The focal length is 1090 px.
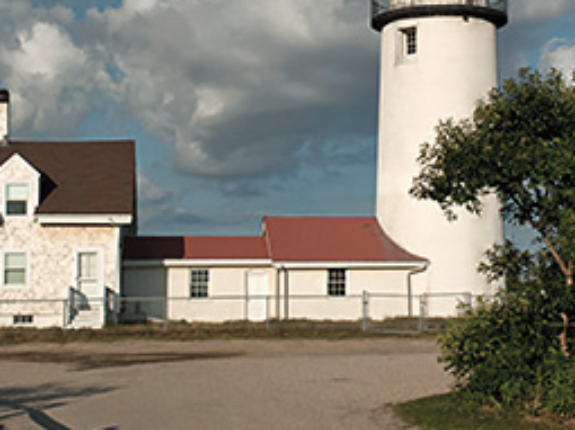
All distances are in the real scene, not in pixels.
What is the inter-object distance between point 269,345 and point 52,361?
6.33m

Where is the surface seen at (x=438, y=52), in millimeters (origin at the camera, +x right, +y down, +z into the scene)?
(5037, -5423, 36525)

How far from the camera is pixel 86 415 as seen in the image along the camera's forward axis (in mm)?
15873

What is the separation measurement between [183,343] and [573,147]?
56.1 feet

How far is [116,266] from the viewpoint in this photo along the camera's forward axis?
3536 cm

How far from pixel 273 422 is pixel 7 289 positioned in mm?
21690

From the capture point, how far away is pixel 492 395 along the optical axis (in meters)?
15.6

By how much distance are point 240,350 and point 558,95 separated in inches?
562

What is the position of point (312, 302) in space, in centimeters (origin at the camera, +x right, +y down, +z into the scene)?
(83, 299, 3809)

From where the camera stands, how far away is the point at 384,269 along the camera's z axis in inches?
1484

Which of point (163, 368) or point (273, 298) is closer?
point (163, 368)

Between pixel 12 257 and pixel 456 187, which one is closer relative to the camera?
pixel 456 187

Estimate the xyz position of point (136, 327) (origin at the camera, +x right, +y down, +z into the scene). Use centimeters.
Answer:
(-473, 351, 3441)

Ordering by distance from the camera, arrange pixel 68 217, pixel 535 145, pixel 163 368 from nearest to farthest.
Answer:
pixel 535 145
pixel 163 368
pixel 68 217

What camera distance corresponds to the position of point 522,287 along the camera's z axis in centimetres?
1547

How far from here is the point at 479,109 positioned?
50.7ft

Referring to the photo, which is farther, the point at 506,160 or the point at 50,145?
the point at 50,145

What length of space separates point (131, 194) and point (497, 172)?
887 inches

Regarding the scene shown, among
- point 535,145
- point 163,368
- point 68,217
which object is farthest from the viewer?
point 68,217

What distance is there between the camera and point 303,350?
1081 inches

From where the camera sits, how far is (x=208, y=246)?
1525 inches

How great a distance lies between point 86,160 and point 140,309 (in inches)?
216

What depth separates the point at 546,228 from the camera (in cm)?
1509
